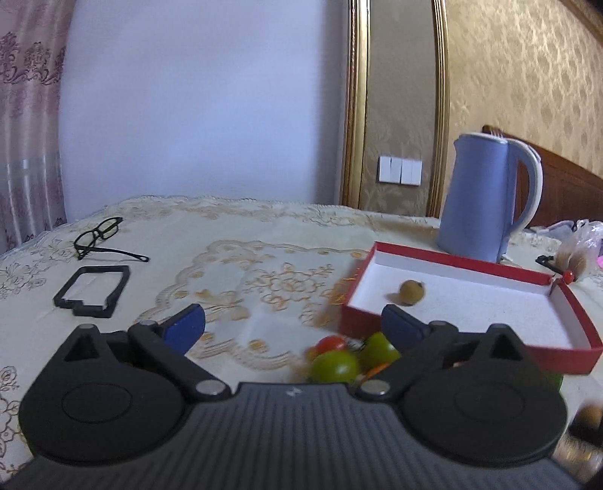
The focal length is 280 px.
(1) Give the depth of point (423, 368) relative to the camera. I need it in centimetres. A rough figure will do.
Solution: I'd say 7 centimetres.
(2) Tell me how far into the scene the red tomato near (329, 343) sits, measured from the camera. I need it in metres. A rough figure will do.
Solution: Around 0.22 metres.
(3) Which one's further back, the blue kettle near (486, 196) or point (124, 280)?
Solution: Looks like the blue kettle near (486, 196).
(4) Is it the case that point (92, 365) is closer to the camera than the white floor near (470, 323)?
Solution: Yes
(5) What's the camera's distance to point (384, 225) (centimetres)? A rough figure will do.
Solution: It's 61 centimetres away.
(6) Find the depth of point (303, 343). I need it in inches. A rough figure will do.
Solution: 10 inches, roughly.
